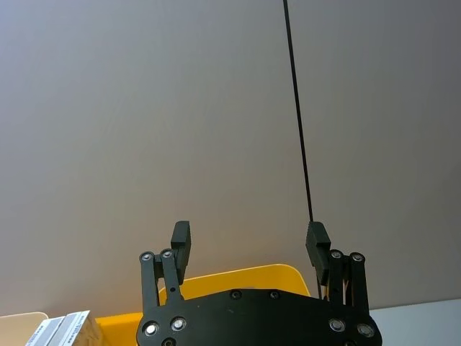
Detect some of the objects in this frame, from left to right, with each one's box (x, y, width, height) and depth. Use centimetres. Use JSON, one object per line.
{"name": "cardboard box", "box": [48, 311, 59, 35], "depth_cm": 36.9}
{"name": "yellow plastic bin", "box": [97, 265, 213, 81], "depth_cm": 41.7}

